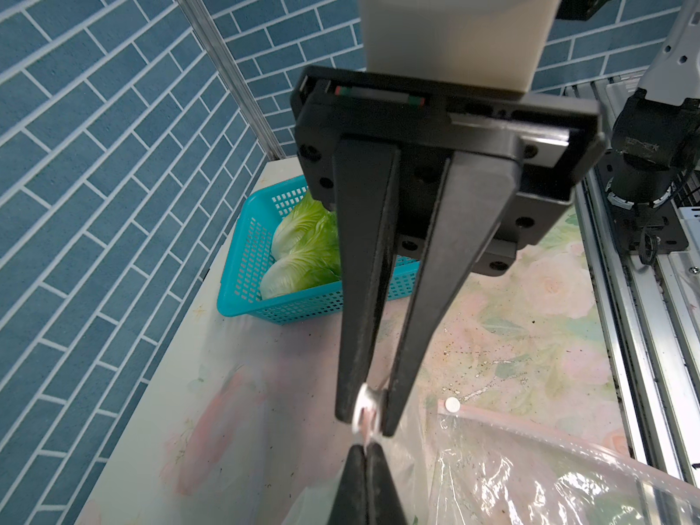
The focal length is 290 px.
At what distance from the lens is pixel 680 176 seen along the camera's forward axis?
0.356 m

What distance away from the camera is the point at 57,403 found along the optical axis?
0.434m

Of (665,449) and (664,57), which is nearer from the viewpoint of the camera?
(665,449)

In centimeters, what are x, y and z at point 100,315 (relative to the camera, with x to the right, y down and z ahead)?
(-39.6, 8.0, 48.7)

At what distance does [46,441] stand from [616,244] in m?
0.829

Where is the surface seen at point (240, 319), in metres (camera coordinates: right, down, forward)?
(-0.199, 0.101, 0.547)

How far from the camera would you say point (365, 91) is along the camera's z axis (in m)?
0.097

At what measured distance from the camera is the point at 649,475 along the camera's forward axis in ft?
0.823

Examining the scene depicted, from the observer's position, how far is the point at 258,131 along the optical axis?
83.7cm

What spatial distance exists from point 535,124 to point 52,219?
0.594 metres

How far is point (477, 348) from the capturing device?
0.373 m

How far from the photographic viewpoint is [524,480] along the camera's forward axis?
0.282 m

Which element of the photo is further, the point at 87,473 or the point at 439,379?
the point at 87,473

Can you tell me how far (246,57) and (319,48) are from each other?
0.172m

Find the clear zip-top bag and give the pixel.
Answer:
(402, 449)

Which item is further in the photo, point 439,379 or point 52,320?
point 52,320

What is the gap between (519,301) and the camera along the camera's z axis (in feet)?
1.277

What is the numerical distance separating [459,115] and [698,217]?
530 mm
